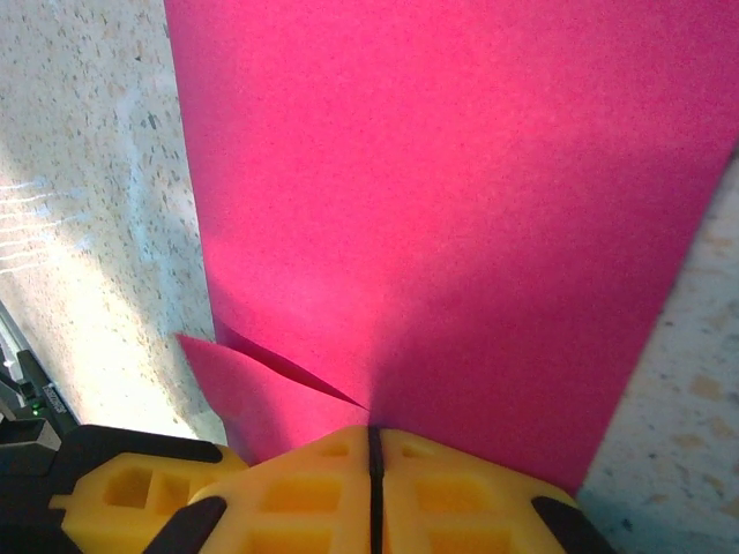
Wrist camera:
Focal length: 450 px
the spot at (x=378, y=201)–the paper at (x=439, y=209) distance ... 1.2 cm
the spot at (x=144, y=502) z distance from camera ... 11.8 cm
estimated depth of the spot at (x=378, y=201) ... 7.5 cm
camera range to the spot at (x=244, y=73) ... 8.8 cm
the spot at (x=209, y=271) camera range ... 12.1 cm
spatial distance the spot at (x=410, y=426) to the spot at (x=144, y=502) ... 8.0 cm
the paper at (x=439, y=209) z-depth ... 6.7 cm
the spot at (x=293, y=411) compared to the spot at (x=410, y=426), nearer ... The spot at (x=410, y=426)
